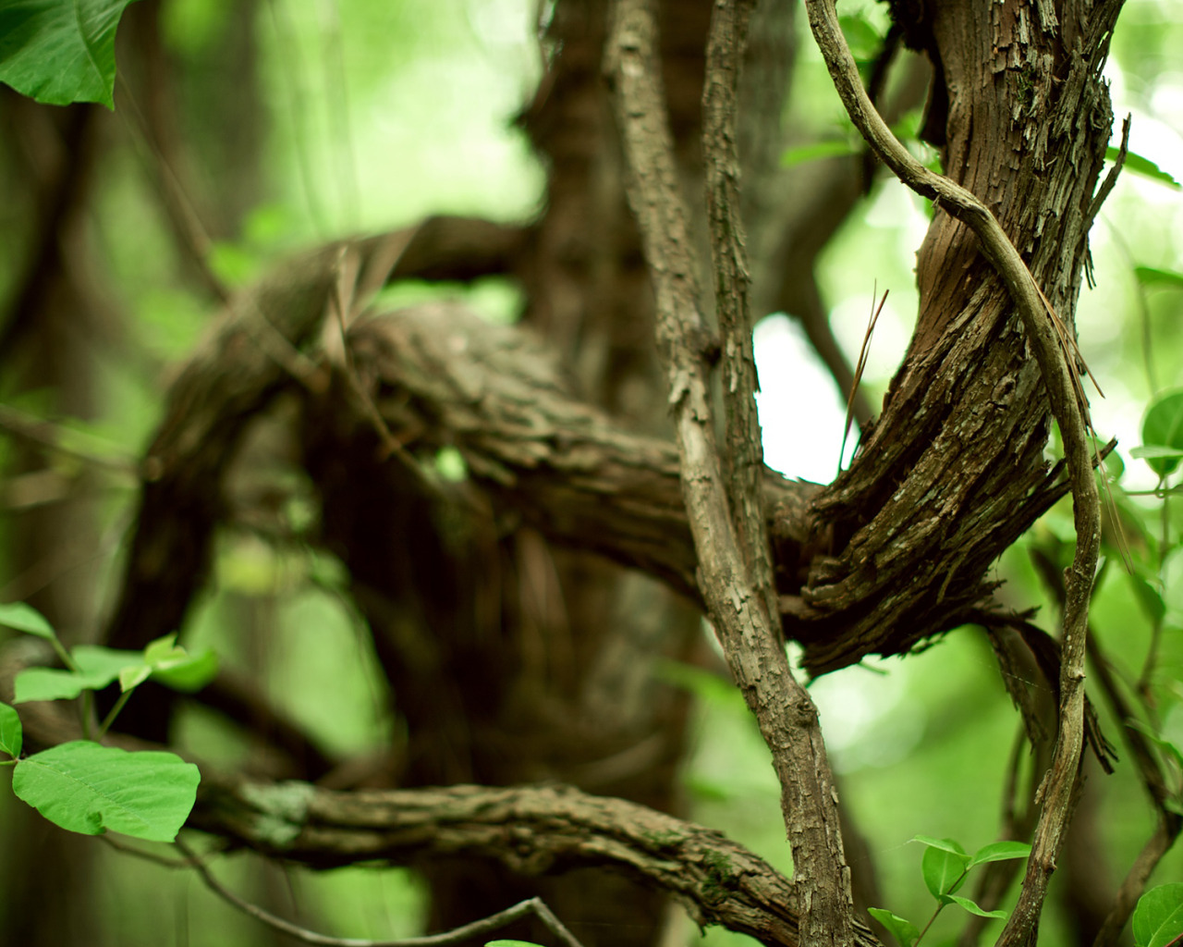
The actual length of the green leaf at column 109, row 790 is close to 54 mm.
